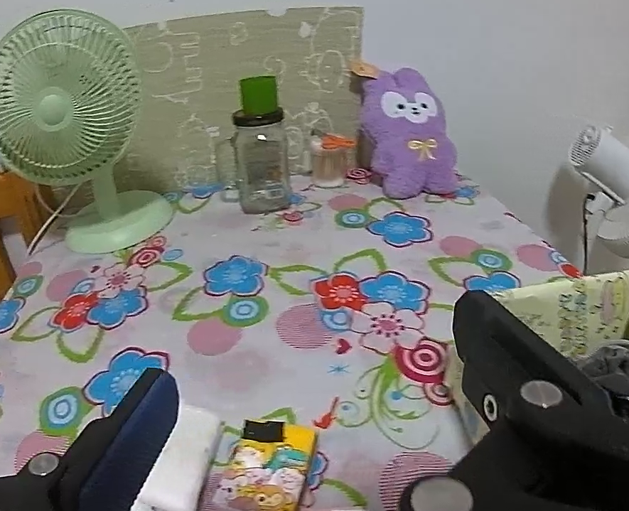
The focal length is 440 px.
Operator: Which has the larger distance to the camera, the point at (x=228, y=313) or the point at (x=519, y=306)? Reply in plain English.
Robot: The more distant is the point at (x=228, y=313).
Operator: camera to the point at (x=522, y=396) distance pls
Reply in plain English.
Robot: 0.062 metres from the camera.
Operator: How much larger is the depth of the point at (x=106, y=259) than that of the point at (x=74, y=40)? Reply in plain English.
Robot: I'd say 0.152 metres.
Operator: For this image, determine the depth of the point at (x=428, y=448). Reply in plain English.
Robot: Close to 0.286 metres.
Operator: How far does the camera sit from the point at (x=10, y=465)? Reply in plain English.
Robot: About 0.266 metres.
